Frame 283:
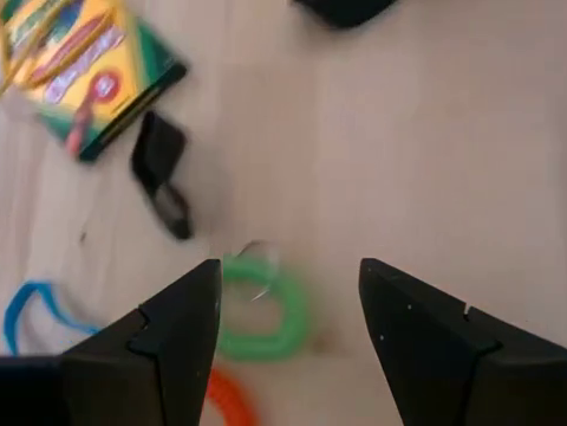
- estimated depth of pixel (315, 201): 166 mm
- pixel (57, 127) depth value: 182 mm
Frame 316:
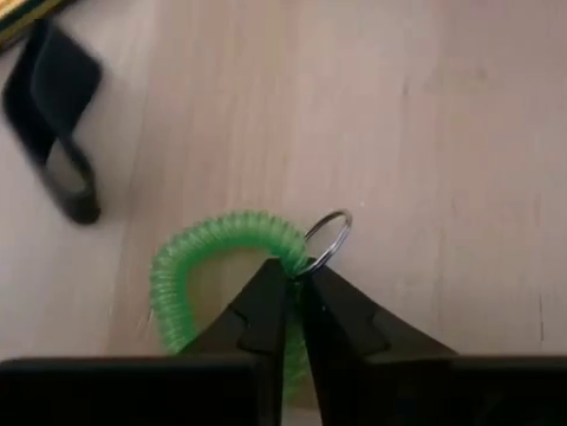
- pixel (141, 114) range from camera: 116 mm
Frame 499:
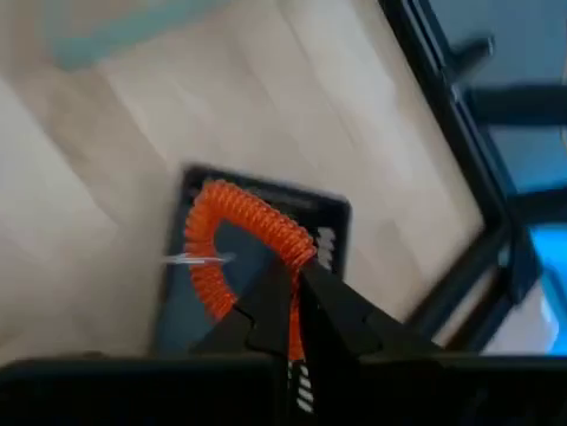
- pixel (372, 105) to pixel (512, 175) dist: 206 mm
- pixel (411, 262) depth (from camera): 352 mm
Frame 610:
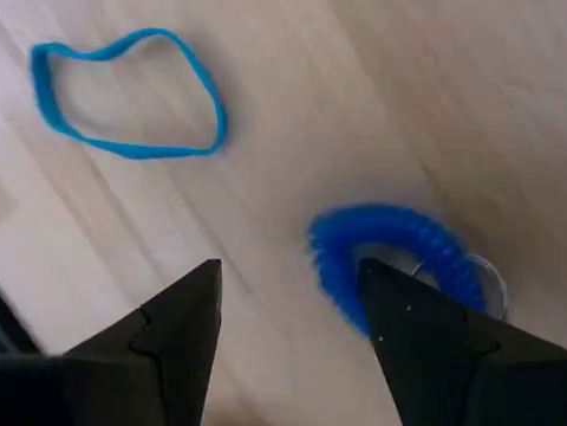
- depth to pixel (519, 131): 93 mm
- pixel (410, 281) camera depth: 90 mm
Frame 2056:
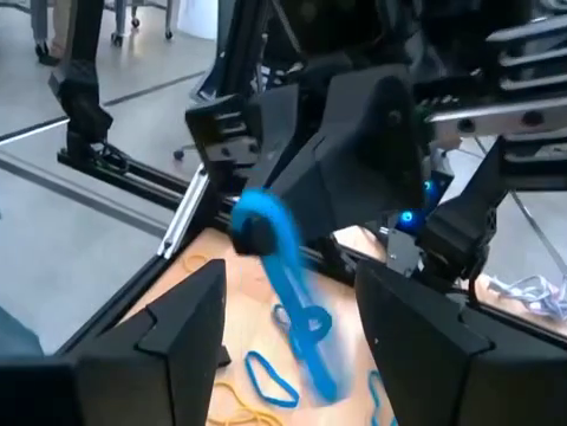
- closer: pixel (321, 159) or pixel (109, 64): pixel (321, 159)
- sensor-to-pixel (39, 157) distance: 2144 mm
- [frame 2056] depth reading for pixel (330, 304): 544 mm
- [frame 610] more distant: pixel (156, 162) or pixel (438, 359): pixel (156, 162)
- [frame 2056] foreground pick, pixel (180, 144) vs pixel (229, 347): pixel (229, 347)
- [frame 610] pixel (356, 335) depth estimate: 122 mm
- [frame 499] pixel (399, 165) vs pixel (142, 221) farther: pixel (399, 165)
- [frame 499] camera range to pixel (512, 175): 433 mm
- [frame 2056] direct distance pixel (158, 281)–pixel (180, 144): 2404 mm
